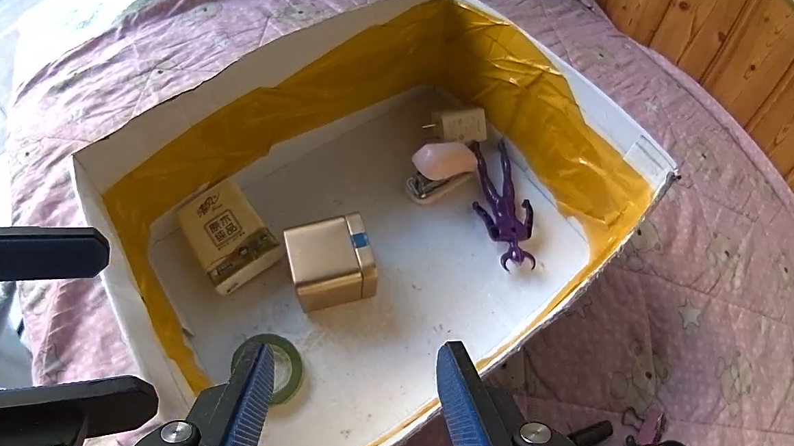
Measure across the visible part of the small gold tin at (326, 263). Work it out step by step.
Physical span ≈ 5.1 cm
Opposite edges: (291, 272), (372, 252)
Span in pixels = √((372 − 291)² + (272 − 252)²) = 83 px
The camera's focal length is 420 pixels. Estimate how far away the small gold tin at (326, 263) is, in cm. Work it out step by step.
Depth = focal length × physical span ÷ span in pixels = 420 × 5.1 ÷ 83 = 25.8 cm
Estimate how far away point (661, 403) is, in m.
0.247
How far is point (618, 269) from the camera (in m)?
0.302
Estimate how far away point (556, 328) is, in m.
0.281
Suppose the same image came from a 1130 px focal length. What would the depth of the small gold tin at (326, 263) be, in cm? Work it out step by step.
Depth = focal length × physical span ÷ span in pixels = 1130 × 5.1 ÷ 83 = 69.4 cm
